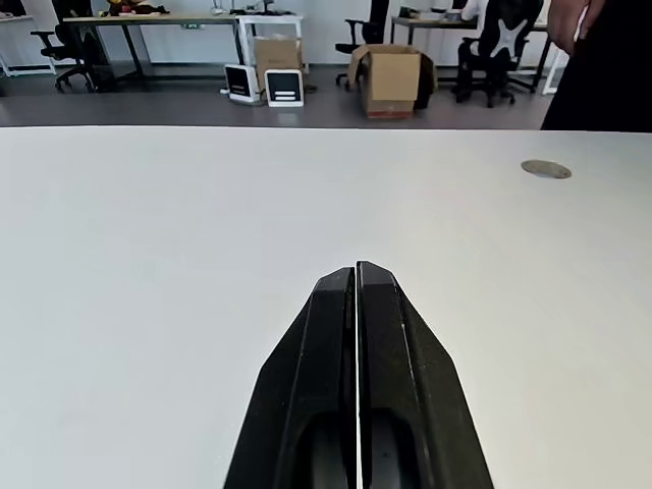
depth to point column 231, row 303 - 0.21 m
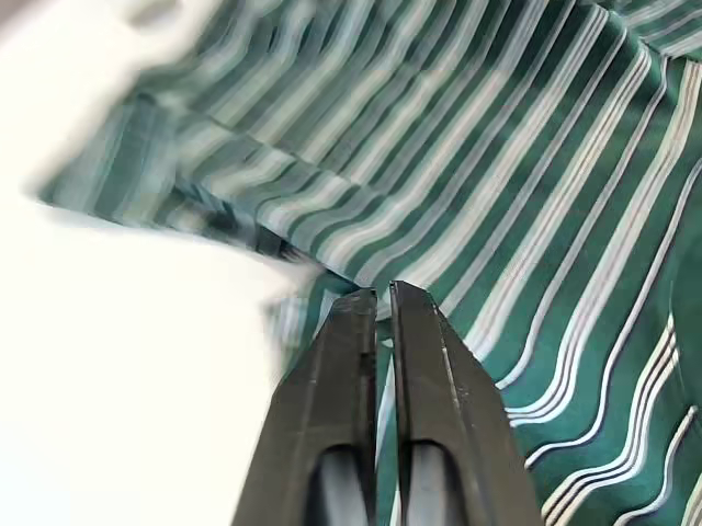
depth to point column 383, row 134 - 0.23 m
